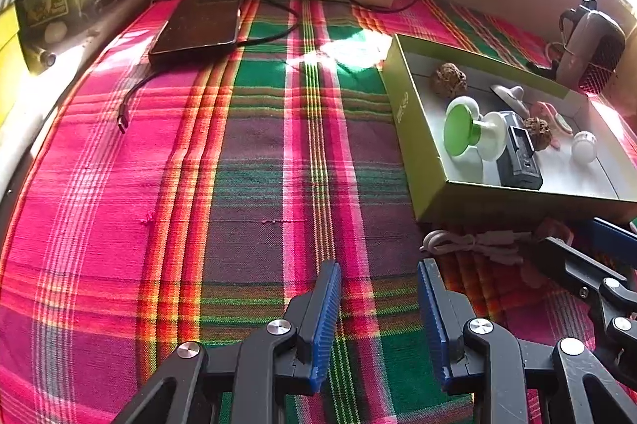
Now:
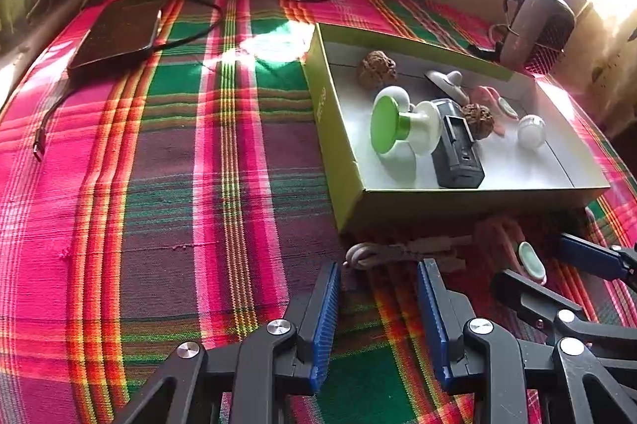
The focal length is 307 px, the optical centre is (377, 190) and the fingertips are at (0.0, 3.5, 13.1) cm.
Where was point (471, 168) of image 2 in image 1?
[531, 174]
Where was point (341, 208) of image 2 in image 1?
[420, 199]
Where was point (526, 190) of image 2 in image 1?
[577, 197]
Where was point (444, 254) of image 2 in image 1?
[507, 248]
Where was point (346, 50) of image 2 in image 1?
[420, 61]
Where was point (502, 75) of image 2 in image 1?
[558, 92]
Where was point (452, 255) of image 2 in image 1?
[514, 249]
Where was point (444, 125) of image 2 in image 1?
[509, 135]
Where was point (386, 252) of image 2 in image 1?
[457, 241]
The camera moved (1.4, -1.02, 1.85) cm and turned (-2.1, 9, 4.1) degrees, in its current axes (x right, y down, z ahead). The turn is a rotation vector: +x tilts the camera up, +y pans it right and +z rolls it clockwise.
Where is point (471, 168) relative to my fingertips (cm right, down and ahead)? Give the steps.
Same point in image 1: (531, 174)
Lens distortion: too large to triangulate
Depth by eye ≈ 17.2 cm
Right of the camera = (x - centre x) * depth / focal length = (471 - 377) * 17.2 / 307 = 5.3 cm
Down from the camera = (y - centre y) * depth / focal length = (168 - 190) * 17.2 / 307 = -1.2 cm
Offset = (right, down, depth) - fingertips = (5.3, -1.2, 17.2) - (0.0, 3.5, 13.1) = (5.3, -4.7, 4.1) cm
Between the fingers? no
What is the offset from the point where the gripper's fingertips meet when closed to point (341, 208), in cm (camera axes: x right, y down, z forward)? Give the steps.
Same point in image 1: (420, 199)
Lens distortion: small
With the camera's turn undone = (420, 199) rotated by (2.1, -9, -4.1) degrees = (372, 186)
Parallax in x = 372 - 341 = 31 px
Pixels from centre = 372 - 377 = -5 px
Depth = (focal length * move right - pixels from centre * move ahead) / parallax = (307 * 1.4 - (-5) * 1.85) / 31 = (429.8 - (-9.25)) / 31 = 439.05 / 31 = 14.2 cm
Right of the camera = (x - centre x) * depth / focal length = (341 - 377) * 14.2 / 307 = -1.7 cm
Down from the camera = (y - centre y) * depth / focal length = (208 - 190) * 14.2 / 307 = 0.8 cm
Offset = (right, down, depth) - fingertips = (-1.7, 0.8, 14.2) - (0.0, 3.5, 13.1) = (-1.7, -2.7, 1.1) cm
Between the fingers? no
